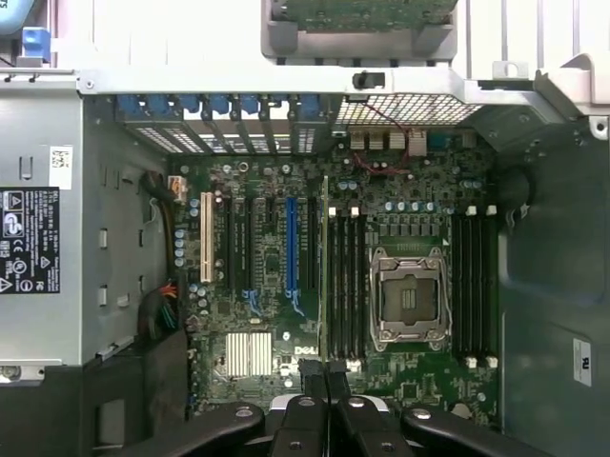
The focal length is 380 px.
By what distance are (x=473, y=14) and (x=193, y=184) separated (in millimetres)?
348

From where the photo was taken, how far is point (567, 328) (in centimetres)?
27.2

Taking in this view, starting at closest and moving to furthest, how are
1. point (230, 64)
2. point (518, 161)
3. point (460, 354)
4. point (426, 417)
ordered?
1. point (426, 417)
2. point (230, 64)
3. point (518, 161)
4. point (460, 354)

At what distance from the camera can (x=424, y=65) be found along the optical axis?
0.398 metres

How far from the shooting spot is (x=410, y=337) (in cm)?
36.8

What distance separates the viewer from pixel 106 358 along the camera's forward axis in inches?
9.63

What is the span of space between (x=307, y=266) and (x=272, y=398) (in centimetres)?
13.5

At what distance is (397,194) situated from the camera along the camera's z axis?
0.374m

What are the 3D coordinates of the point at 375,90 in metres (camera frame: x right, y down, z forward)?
(0.042, -0.085, 0.224)

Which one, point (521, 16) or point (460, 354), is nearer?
point (460, 354)

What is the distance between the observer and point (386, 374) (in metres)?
0.370

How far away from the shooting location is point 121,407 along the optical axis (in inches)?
9.49

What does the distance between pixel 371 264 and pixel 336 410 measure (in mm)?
273

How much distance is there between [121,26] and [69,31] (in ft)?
0.180

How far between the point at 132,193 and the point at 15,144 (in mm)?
86

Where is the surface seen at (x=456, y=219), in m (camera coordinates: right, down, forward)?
(0.151, -0.013, 0.372)

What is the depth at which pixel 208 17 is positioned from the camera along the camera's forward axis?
1.284 ft

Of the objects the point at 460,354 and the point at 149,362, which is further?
the point at 460,354

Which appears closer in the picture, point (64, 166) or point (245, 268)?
point (64, 166)

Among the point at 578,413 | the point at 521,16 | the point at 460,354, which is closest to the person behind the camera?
the point at 578,413

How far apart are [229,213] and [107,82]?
6.52 inches

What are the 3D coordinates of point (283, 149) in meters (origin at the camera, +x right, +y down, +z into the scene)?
(-0.019, -0.077, 0.348)

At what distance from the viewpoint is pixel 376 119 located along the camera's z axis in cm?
32.2
